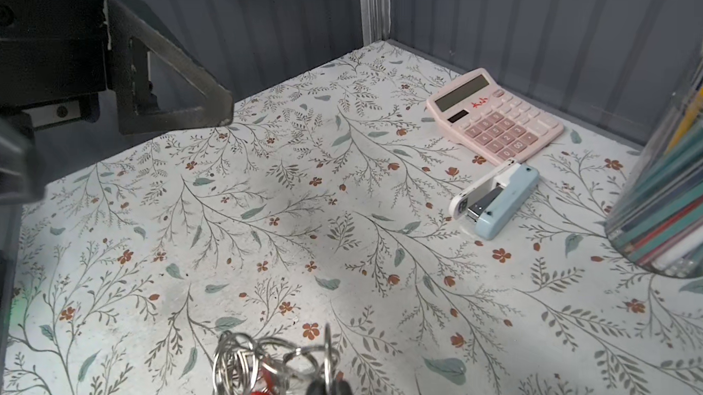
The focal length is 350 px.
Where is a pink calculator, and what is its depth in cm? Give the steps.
Location: (483, 116)
Opposite edges: (442, 87), (536, 151)
Span in pixels = sqrt((536 - 442)^2 + (151 - 87)^2) = 114 px
Physical span ≈ 14.8 cm
Depth = focal length * physical span / span in pixels = 350 * 14.8 / 114 = 45.4 cm
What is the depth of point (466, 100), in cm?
48.8
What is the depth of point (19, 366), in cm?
34.0
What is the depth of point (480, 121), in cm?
46.3
